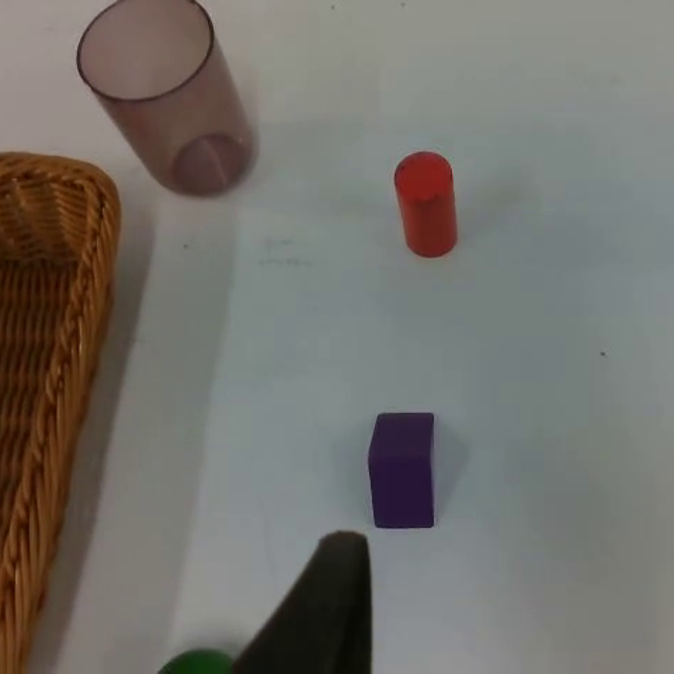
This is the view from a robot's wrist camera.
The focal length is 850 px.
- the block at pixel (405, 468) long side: 5.8 centimetres
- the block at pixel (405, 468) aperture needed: 2.8 centimetres
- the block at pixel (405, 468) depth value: 38.7 centimetres
